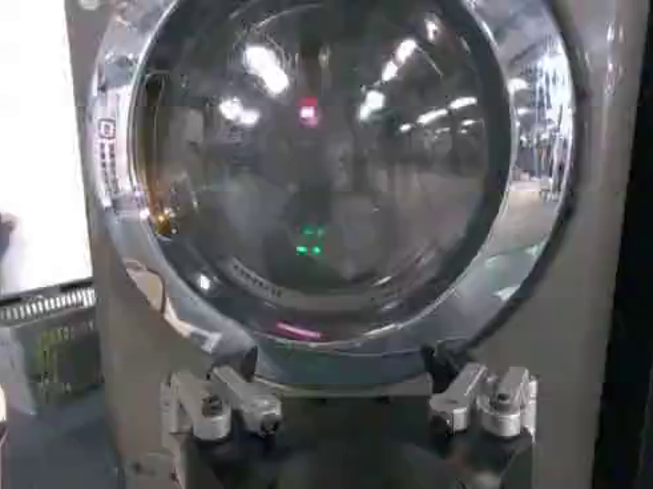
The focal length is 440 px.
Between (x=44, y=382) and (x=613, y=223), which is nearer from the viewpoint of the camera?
(x=613, y=223)

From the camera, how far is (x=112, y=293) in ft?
2.092

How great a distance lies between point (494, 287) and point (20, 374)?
1047 mm

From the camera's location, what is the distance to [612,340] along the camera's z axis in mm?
557

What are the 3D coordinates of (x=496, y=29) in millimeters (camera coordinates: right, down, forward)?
(182, -230, 475)

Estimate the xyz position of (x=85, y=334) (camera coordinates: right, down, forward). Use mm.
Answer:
(-616, 229, 1110)

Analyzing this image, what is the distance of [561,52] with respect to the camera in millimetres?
464

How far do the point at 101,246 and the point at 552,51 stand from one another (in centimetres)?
61.5

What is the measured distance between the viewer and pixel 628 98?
0.483 m

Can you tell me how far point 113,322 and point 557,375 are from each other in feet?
2.050

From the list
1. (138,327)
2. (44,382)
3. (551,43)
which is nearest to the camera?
(551,43)

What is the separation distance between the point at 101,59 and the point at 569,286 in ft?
2.026

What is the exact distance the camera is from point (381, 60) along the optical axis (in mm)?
521

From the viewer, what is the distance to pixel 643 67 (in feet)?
1.579

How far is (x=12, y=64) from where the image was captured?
133.5 centimetres

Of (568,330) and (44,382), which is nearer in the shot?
(568,330)

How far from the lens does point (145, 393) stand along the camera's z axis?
659 mm

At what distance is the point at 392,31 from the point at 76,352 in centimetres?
105.5

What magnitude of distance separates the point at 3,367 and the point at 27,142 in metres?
0.719

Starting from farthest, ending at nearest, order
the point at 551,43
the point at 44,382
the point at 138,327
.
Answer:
the point at 44,382 > the point at 138,327 > the point at 551,43

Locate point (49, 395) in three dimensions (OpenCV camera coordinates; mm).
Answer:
(-677, 368, 1054)

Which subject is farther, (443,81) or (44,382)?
(44,382)

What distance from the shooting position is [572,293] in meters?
0.543
